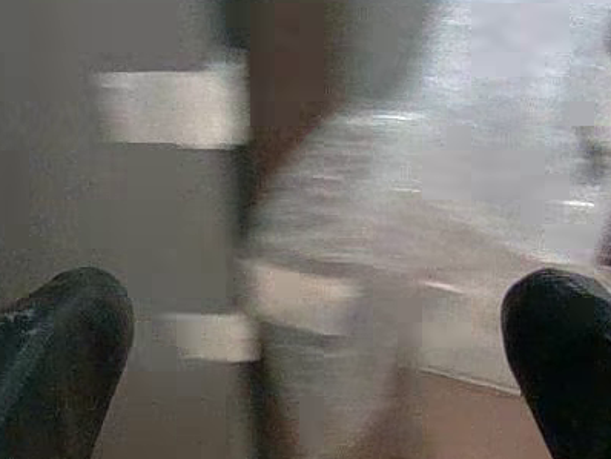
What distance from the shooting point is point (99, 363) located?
85 millimetres

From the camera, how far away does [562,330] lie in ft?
0.28

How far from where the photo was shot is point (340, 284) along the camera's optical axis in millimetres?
322

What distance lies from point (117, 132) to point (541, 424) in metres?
0.27

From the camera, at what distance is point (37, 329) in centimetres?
7.1

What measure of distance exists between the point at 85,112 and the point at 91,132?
11mm

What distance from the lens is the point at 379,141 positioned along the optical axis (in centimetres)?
29.6

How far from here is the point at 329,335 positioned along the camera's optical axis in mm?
340

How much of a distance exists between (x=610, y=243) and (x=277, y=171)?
31.91 inches

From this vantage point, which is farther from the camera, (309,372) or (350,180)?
(309,372)

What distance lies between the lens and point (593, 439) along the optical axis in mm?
75

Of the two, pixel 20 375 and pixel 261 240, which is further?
pixel 261 240

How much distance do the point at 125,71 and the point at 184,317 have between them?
0.15 m

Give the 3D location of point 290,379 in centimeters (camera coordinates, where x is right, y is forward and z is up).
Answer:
(-0.9, 36.1, -8.8)

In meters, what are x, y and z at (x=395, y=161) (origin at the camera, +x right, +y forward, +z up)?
(0.041, 0.297, 0.031)

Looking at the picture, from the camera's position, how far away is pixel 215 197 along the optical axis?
32.0cm

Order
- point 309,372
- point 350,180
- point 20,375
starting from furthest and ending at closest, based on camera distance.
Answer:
point 309,372 → point 350,180 → point 20,375

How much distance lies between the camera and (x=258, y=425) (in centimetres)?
40.8

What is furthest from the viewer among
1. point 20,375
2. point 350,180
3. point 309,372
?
point 309,372

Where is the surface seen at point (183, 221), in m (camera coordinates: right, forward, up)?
(-0.065, 0.335, 0.004)

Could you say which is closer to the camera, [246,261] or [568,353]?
[568,353]

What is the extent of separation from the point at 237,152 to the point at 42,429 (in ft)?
0.79

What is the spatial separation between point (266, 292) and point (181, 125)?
9.5cm
